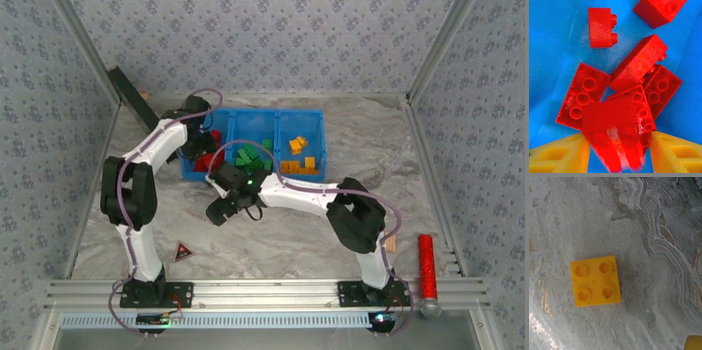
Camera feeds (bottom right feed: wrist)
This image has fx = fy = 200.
- where's the single lego located at (595, 280) from the tool tip, lateral vertical and depth
[metres] Leave out the unit. Positive means left and down and forward.
= [-0.003, -0.007, 0.051]
